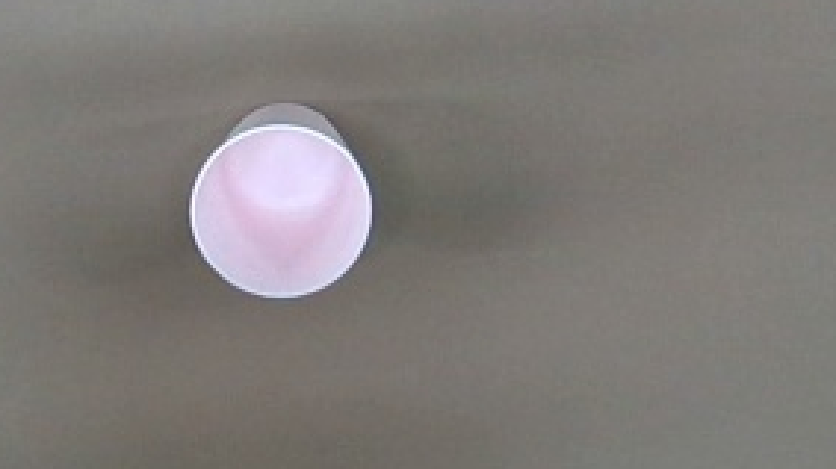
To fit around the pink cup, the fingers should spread 3.0 inches.
